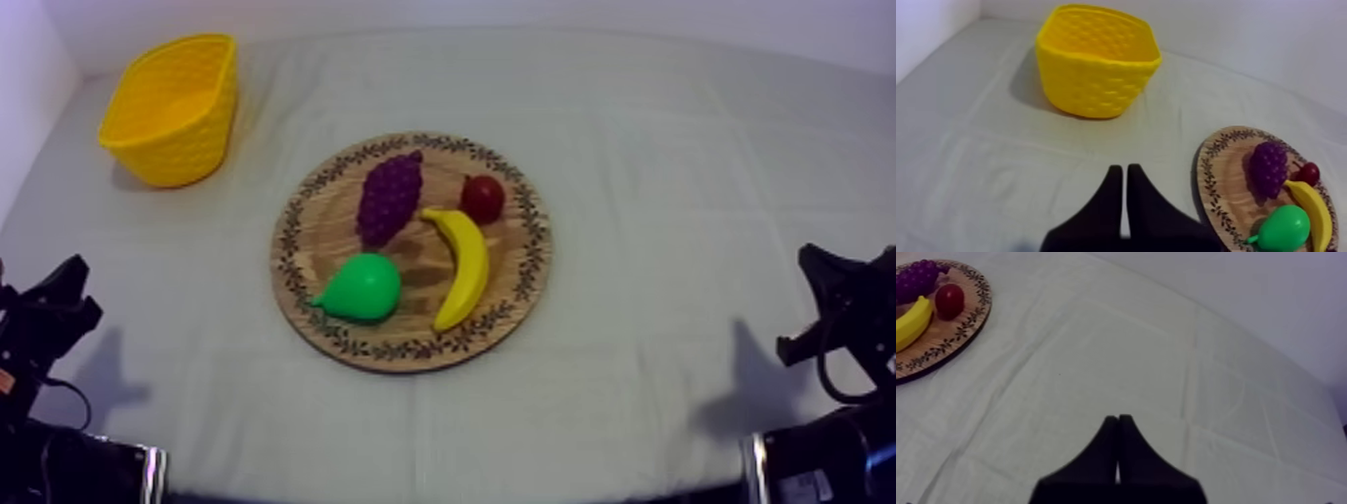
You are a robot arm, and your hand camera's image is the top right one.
Q: how far between the point at (1334,179) and the basket at (1096,59)
In centimeters, please.
A: about 58.8 cm
Q: What's the camera depth reading for the pear at (1285,229), in centimeters?
A: about 27.4 cm
Q: How far away does the point at (1334,179) sit from the point where this was shot, in centimeters?
A: about 44.8 cm
Q: Quick one: depth of the basket at (1096,59), in centimeters?
A: about 33.4 cm
Q: Say the depth of the point at (919,137). In centimeters, please.
A: about 31.6 cm
Q: Which is farther out, the point at (1007,15) or the point at (1249,229)?
A: the point at (1007,15)
Q: Check which of the point at (968,51) and the point at (1190,12) is farther from the camera.
A: the point at (1190,12)
